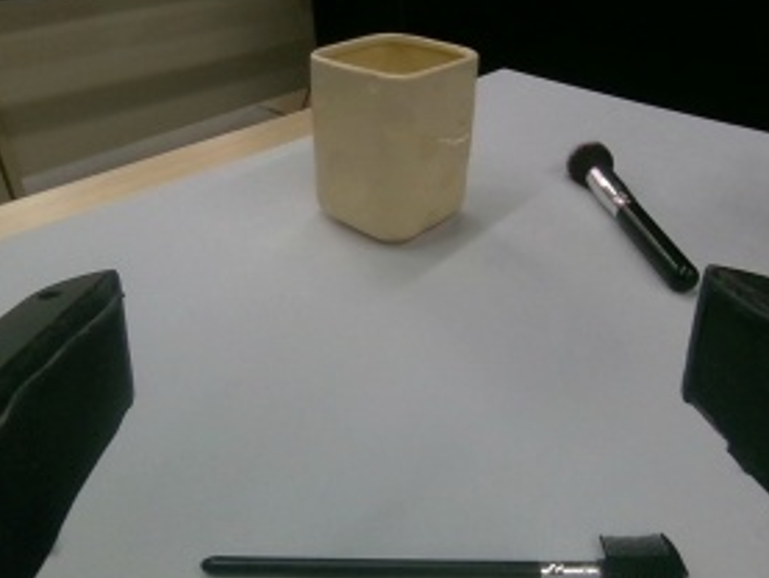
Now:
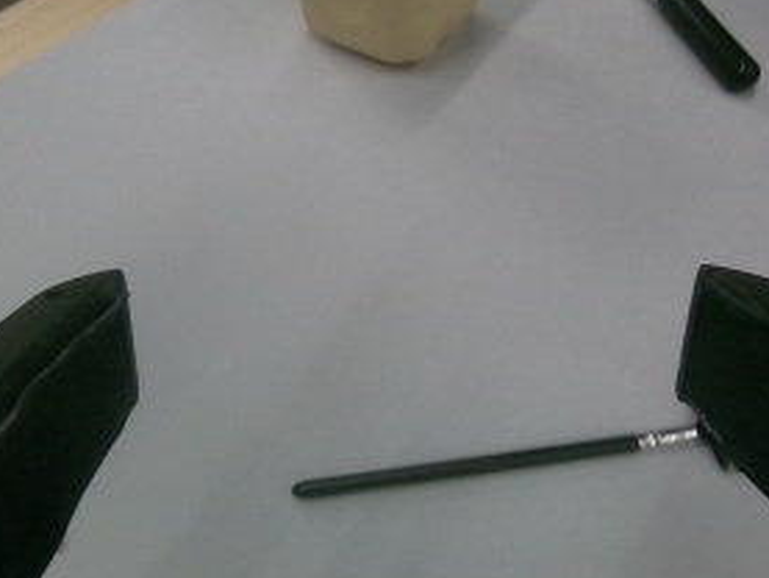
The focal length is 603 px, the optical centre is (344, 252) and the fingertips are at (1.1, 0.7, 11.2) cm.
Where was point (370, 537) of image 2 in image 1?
out of view
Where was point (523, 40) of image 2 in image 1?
[499, 235]
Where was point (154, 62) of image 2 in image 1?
[191, 220]
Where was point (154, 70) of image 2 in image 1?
[189, 225]
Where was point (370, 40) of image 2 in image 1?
[366, 219]
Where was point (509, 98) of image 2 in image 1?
[478, 276]
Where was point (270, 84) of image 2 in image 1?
[280, 245]
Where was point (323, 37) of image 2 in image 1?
[332, 217]
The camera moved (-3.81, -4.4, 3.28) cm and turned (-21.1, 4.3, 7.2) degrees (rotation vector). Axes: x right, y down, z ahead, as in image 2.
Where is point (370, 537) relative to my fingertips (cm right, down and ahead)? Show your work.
Match in image 1: out of view, so can't triangulate
Depth ~ 18.6 cm
Right of the camera = (x - centre x) * depth / focal length = (370 - 344) * 18.6 / 603 = 0.8 cm
Down from the camera = (y - centre y) * depth / focal length = (537 - 252) * 18.6 / 603 = 8.8 cm
Offset = (right, down, depth) - fingertips = (0.8, 8.8, 18.6) - (1.1, 0.7, 11.2) = (-0.3, 8.1, 7.4) cm
Between the fingers? no
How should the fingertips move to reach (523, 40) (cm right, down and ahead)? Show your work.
Match in image 1: (499, 235)
Lens distortion: small
Without the rotation = (499, 235) rotated by (21.1, -4.3, -7.2) degrees = (444, -16)
Shift in x = 444 - 523 = -79 px
Pixels from centre = 444 - 344 = 100 px
Depth = (focal length * move right - pixels from centre * move ahead) / shift = (603 * (-3.81) - 100 * 3.28) / (-79) = (-2297.43 - 328) / (-79) = -2625.43 / (-79) = 33.2 cm
Right of the camera = (x - centre x) * depth / focal length = (523 - 344) * 33.2 / 603 = 9.9 cm
Down from the camera = (y - centre y) * depth / focal length = (40 - 252) * 33.2 / 603 = -11.7 cm
Offset = (right, down, depth) - fingertips = (9.9, -11.7, 33.2) - (1.1, 0.7, 11.2) = (8.8, -12.4, 22.0) cm
Between the fingers? no
